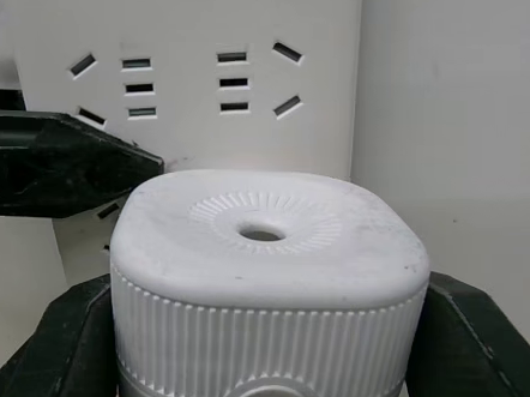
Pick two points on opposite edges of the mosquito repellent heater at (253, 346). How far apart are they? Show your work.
True span ≈ 5.0 cm
Edges: (115, 346), (410, 346)
Span in pixels = 410 - 115 = 295 px
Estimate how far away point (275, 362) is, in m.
0.070
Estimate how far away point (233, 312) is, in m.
0.068
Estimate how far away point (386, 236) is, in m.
0.082
